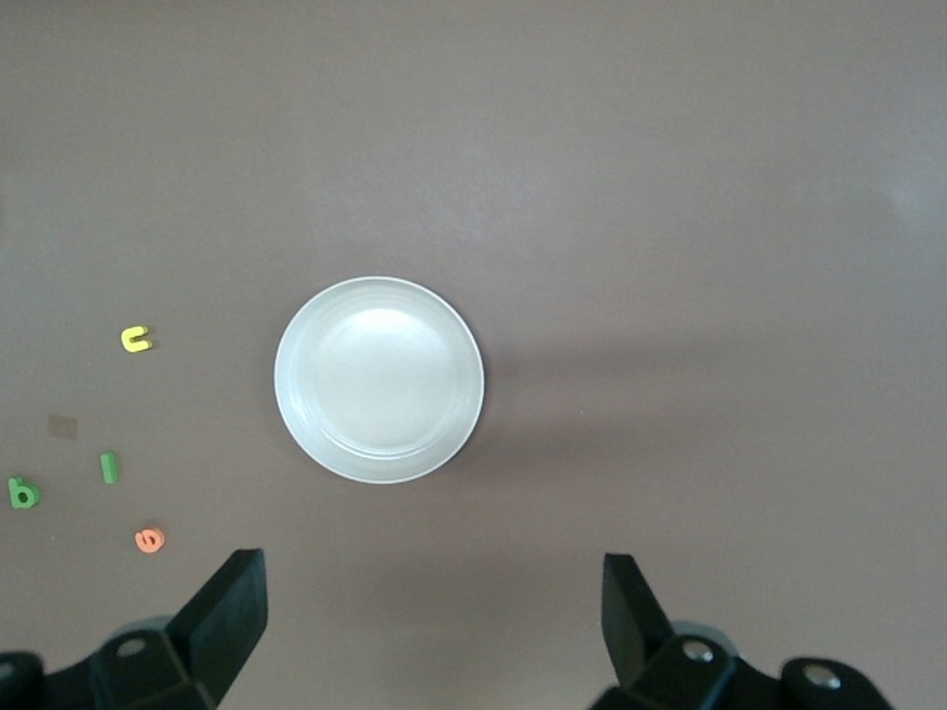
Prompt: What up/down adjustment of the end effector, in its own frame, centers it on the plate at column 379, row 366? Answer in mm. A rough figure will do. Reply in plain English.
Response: Roughly 5 millimetres up.

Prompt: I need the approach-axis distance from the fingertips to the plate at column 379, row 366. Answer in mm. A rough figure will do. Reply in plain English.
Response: About 399 millimetres, forward only.

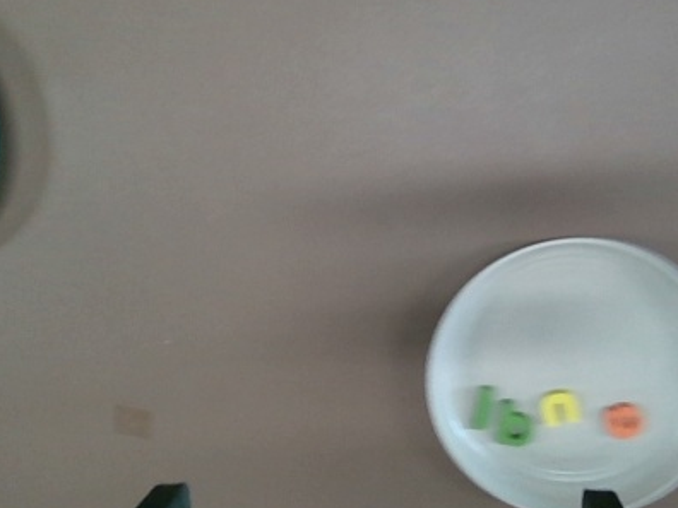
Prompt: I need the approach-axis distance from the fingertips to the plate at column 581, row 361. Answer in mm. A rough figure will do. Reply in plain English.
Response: About 293 millimetres, forward only.

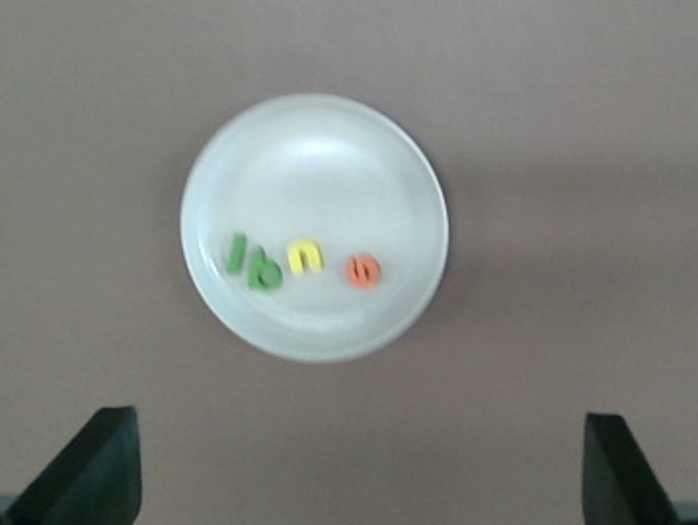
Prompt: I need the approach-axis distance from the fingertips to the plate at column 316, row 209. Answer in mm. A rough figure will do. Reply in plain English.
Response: About 415 millimetres, forward only.

